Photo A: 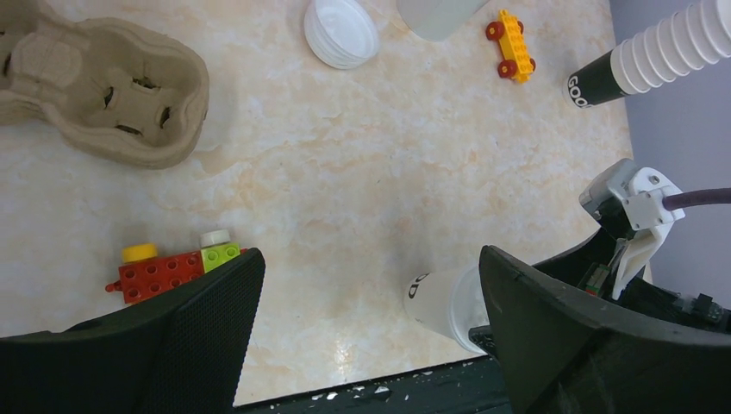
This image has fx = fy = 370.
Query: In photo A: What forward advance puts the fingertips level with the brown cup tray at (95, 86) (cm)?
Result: 18.4 centimeters
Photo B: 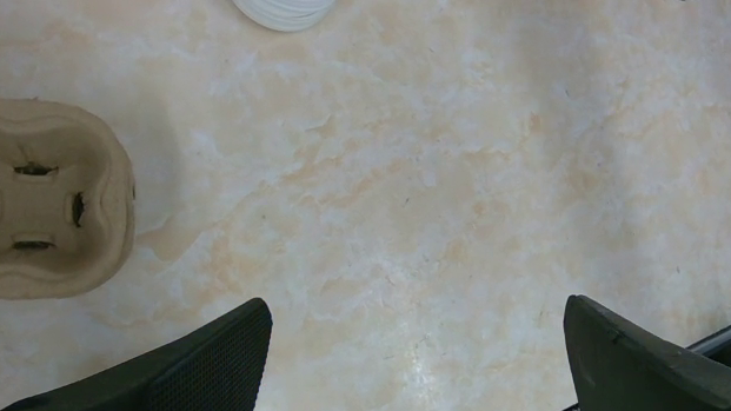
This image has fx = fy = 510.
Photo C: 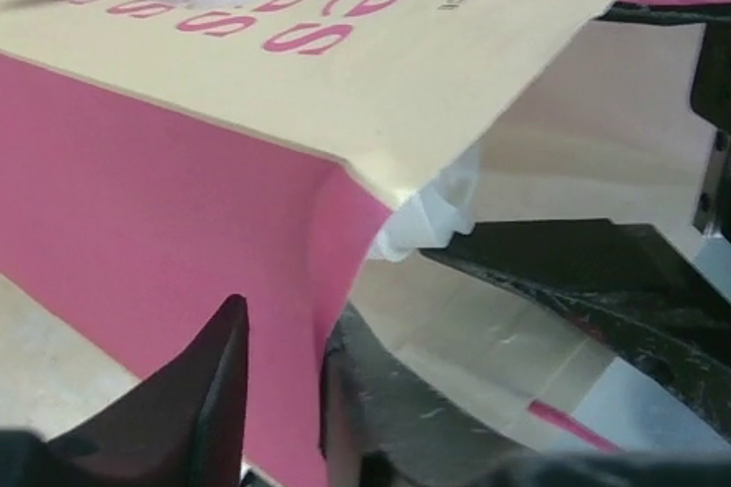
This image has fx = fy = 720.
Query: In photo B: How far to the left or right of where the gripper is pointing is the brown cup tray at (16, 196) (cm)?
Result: left by 23.8 centimeters
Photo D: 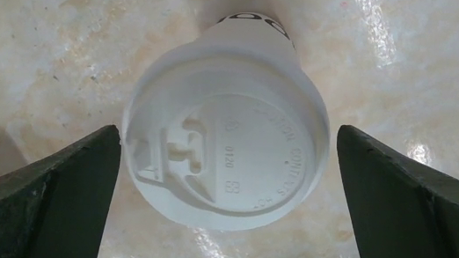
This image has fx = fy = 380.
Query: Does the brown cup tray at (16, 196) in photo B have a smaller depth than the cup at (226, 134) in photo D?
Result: no
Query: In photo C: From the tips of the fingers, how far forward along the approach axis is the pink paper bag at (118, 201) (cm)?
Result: 3.0 centimeters
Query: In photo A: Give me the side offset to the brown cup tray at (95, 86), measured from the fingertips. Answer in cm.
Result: left by 22.3 centimeters
